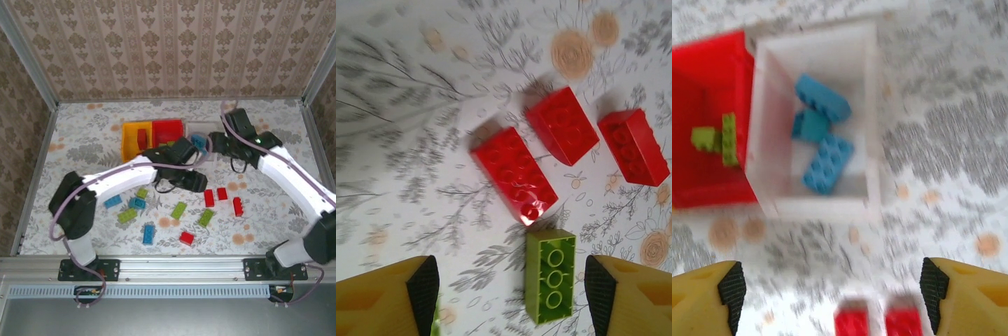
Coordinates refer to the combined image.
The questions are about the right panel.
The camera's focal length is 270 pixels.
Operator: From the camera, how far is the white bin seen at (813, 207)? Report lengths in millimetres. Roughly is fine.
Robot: 266 mm.
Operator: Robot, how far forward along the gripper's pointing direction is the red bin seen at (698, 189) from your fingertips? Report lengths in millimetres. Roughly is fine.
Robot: 194 mm.
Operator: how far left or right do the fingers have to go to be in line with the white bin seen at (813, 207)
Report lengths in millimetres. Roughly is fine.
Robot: Left: 15 mm.
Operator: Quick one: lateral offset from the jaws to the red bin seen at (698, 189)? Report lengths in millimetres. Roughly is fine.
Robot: Left: 145 mm.
